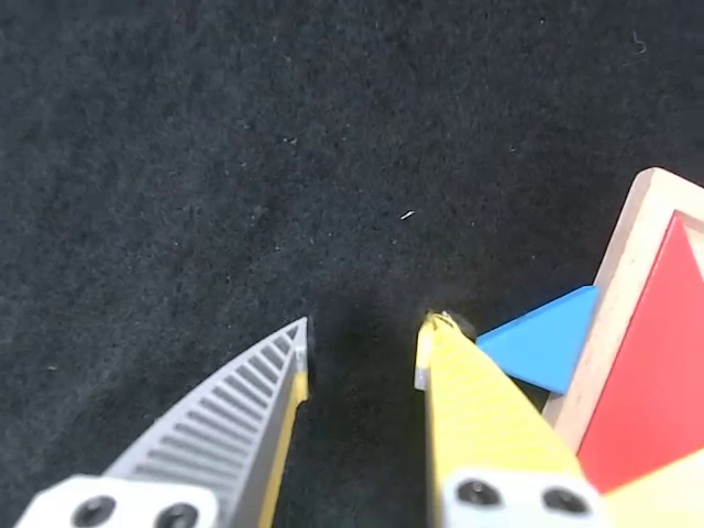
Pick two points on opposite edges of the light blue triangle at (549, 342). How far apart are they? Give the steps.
Actual size ≈ 2.4 cm
Endpoints: (534, 309), (569, 384)
Size in the image = √((569 - 534)² + (384 - 309)²) = 83 px
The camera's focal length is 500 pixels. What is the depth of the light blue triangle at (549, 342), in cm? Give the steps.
Depth = focal length · actual size / size in the image = 500 · 2.4 / 83 = 14.5 cm
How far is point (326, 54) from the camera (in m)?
0.149
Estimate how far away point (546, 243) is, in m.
0.153
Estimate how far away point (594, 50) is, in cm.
15.6
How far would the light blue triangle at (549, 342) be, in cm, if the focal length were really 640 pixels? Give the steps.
Depth = focal length · actual size / size in the image = 640 · 2.4 / 83 = 18.5 cm
